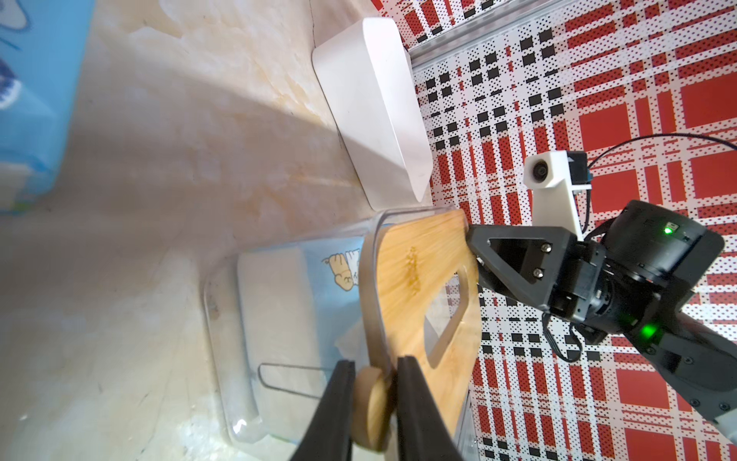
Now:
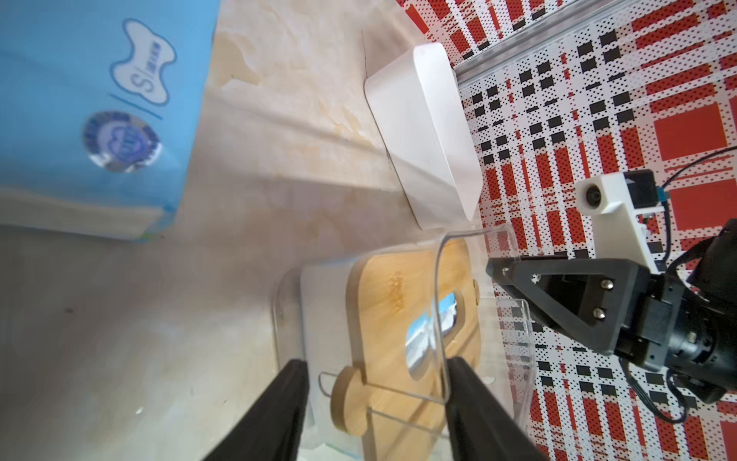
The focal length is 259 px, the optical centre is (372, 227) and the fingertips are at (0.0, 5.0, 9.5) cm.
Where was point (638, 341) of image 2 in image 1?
[567, 298]
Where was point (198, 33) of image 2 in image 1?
out of view
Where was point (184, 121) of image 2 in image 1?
[58, 58]
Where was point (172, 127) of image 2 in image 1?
[38, 63]
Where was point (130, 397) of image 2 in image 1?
[10, 401]
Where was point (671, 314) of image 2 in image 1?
[595, 274]
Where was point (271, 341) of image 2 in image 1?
[203, 330]
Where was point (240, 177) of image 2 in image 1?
[158, 143]
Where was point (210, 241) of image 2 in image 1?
[117, 216]
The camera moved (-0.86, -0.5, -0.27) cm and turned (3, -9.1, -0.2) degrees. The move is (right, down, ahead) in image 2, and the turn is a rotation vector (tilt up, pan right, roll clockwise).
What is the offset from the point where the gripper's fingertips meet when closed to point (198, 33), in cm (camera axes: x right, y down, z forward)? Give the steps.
Same point in image 1: out of view, so can't triangulate
Depth by eye ~ 9.1 cm
Right of the camera ~ -6.1 cm
Down from the camera ~ -6.4 cm
From the fingertips = (right, down, depth) - fingertips = (-6.1, -6.4, 9.1) - (0.0, 5.0, 9.5) = (-6.1, -11.4, -0.4) cm
Between the fingers? no
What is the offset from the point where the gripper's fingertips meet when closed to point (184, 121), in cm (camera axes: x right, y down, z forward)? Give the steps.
Same point in image 1: (58, 58)
Lens distortion: small
Without the rotation = (58, 58) rotated by (-3, 9.1, 0.2) degrees = (151, 99)
Disparity in x = 151 - 184 = -33 px
Pixels from centre = 151 - 372 = -221 px
Depth = (focal length * move right - pixels from centre * move ahead) / disparity = (259 * (-0.86) - (-221) * (-0.27)) / (-33) = (-222.74 - 59.67) / (-33) = -282.41 / (-33) = 8.6 cm
Right of the camera ~ -6.2 cm
Down from the camera ~ -3.3 cm
From the fingertips = (right, down, depth) - fingertips = (-6.2, -3.3, 8.6) - (0.0, 5.0, 9.5) = (-6.2, -8.3, -0.9) cm
Between the fingers? no
